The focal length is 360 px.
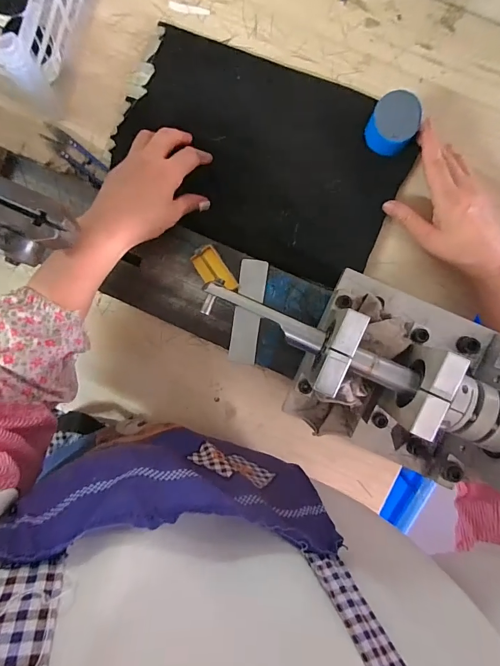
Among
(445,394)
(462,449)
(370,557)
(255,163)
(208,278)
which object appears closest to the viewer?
(445,394)

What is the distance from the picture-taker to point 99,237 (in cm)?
31.5

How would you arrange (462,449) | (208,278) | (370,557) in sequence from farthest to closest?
1. (208,278)
2. (462,449)
3. (370,557)

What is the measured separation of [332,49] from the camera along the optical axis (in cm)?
40.4

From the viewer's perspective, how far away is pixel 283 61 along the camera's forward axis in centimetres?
40.5

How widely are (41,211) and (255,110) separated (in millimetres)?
267

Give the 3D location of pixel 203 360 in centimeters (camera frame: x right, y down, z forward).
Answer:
(-5.6, 3.2, 43.3)

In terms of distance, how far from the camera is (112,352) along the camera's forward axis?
1.438 feet

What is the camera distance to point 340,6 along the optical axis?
399 millimetres

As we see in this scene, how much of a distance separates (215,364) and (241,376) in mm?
34

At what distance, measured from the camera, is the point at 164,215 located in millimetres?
358

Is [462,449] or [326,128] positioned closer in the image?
[462,449]

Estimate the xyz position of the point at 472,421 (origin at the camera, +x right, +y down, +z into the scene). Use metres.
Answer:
(0.153, 0.060, 0.248)

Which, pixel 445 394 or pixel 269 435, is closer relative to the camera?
pixel 445 394

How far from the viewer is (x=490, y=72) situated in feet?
1.296

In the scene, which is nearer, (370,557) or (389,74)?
(370,557)

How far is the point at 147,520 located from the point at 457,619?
0.633 ft

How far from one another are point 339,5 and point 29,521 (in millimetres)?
554

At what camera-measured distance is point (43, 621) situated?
154 millimetres

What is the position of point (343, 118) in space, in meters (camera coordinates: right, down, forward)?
(0.105, -0.240, 0.404)

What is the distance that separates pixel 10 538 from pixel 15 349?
0.519 ft

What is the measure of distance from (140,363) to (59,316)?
140 millimetres

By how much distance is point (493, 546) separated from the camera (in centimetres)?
28.1
